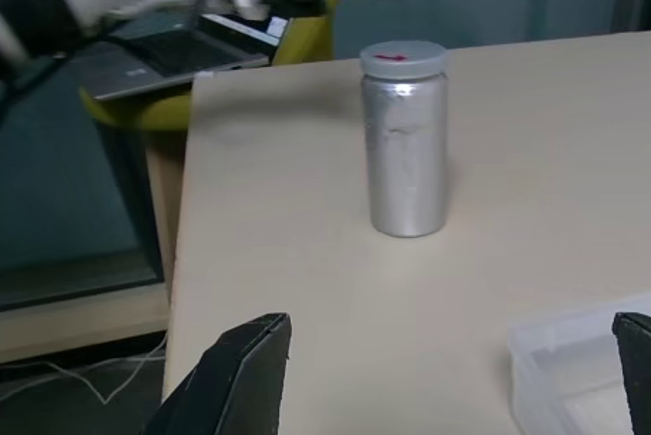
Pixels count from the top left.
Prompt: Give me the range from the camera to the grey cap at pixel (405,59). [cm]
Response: 32.5 cm

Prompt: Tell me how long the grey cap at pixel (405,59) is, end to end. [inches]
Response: 2.0 in

